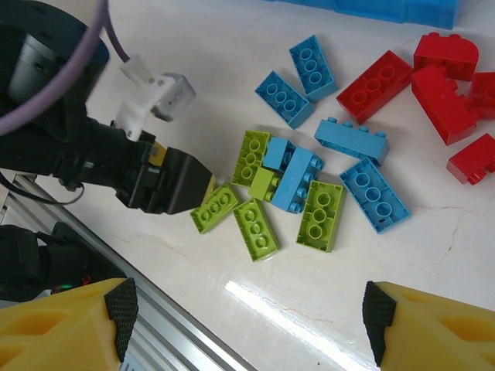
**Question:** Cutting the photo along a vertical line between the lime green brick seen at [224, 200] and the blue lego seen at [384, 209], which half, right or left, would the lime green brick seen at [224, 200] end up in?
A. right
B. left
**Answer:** B. left

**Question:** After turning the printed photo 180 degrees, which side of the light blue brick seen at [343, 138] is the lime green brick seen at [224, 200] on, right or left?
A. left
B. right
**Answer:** B. right

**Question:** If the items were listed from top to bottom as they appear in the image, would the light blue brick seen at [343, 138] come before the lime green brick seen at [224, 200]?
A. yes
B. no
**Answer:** A. yes

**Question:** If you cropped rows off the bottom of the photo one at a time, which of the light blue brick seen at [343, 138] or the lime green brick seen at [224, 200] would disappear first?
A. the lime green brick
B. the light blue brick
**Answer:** A. the lime green brick

